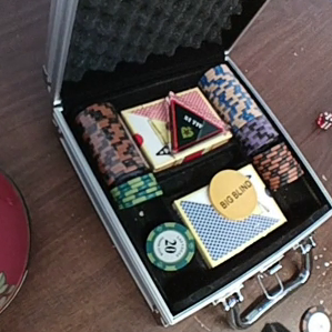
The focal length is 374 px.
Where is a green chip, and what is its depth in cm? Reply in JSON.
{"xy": [171, 246], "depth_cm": 29.5}
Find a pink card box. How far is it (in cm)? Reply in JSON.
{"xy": [144, 141], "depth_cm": 33.3}
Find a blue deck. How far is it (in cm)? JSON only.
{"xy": [229, 222], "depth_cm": 30.5}
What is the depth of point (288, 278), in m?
0.32
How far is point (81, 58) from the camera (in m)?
0.30
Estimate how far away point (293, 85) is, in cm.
44.6
